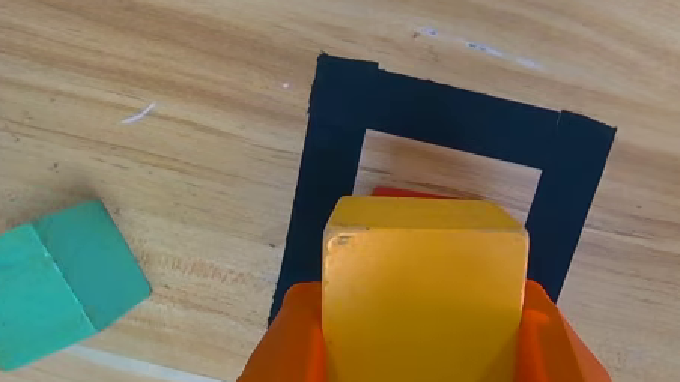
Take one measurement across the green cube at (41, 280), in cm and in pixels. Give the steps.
Real size ≈ 4.0 cm
Edges: (15, 227), (73, 343)
Size in the image = √((73 - 15)² + (343 - 227)²) = 130 px
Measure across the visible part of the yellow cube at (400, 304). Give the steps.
Real size ≈ 4.1 cm
Edges: (324, 303), (521, 308)
Size in the image = √((521 - 324)² + (308 - 303)²) = 197 px
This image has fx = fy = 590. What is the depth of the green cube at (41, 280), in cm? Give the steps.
Depth = focal length × real size / size in the image = 590 × 4.0 / 130 = 18.2 cm
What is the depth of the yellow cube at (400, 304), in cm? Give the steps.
Depth = focal length × real size / size in the image = 590 × 4.1 / 197 = 12.3 cm
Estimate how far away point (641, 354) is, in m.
0.220
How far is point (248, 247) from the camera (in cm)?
21.8
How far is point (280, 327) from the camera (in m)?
0.125
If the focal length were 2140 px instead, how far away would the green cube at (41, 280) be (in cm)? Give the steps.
Depth = focal length × real size / size in the image = 2140 × 4.0 / 130 = 65.8 cm
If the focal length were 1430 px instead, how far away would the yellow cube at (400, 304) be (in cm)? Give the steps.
Depth = focal length × real size / size in the image = 1430 × 4.1 / 197 = 29.8 cm
